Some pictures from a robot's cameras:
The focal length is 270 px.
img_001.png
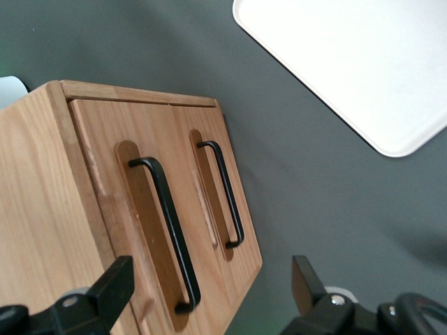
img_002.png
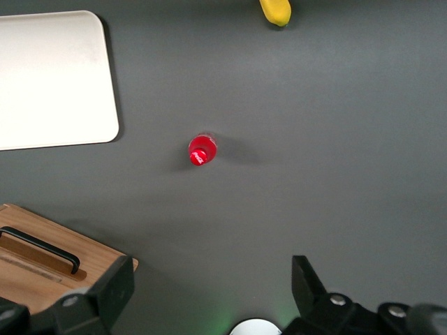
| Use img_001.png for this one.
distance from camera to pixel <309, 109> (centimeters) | 46 |
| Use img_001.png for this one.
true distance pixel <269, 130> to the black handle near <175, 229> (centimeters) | 29 |
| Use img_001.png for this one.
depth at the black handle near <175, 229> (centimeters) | 27 |
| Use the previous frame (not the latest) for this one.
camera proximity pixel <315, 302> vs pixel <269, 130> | pixel <315, 302> |
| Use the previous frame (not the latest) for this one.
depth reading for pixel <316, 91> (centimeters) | 44 |
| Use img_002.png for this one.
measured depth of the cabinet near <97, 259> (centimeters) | 61 |
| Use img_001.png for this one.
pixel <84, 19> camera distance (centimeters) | 61 |
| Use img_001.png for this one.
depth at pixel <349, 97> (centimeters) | 43 |
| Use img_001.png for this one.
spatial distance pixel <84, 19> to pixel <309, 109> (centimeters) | 55 |
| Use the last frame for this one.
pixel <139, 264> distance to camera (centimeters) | 68 |
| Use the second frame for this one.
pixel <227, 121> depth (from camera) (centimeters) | 61 |
